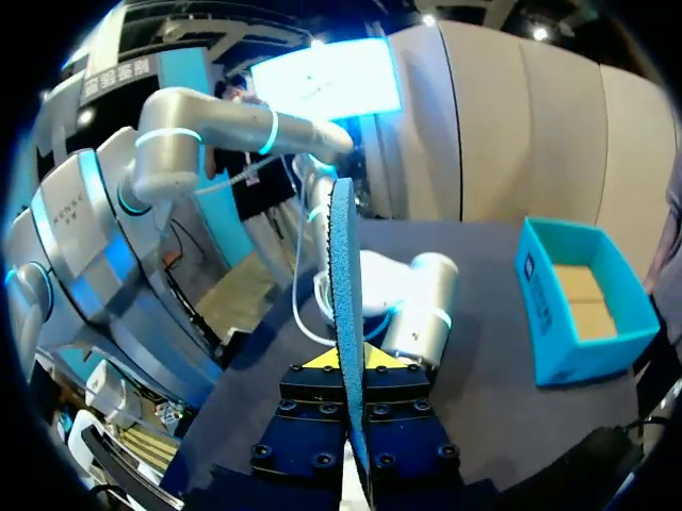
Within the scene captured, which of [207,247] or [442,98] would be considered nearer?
[442,98]

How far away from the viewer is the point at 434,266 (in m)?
0.36

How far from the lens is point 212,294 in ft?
6.57

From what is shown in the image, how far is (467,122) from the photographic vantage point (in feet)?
3.94

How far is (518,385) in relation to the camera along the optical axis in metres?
0.28

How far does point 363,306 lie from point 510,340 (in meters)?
0.32

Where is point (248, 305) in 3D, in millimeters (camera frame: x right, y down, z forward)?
(-936, 378, 1778)

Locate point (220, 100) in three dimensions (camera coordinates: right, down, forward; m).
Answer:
(-0.239, -0.284, 0.262)

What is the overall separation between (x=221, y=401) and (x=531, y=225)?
844 millimetres

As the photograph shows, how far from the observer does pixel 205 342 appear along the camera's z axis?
72.0 centimetres

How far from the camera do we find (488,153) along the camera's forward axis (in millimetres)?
1302

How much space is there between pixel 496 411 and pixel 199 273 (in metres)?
2.53

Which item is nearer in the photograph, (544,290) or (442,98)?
(544,290)

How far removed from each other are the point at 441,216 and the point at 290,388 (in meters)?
1.96

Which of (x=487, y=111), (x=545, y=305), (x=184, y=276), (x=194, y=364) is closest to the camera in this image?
(x=545, y=305)

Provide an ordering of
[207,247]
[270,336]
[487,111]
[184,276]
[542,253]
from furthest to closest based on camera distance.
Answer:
[207,247]
[184,276]
[487,111]
[270,336]
[542,253]

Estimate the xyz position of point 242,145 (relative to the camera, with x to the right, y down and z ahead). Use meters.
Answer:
(-0.216, -0.222, 0.345)

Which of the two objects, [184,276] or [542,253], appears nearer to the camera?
[542,253]

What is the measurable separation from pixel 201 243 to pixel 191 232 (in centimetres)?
17.5

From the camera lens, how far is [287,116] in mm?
381

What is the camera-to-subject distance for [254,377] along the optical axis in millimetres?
401

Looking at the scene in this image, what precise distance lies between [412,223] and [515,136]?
1311 mm

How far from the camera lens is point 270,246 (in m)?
1.34
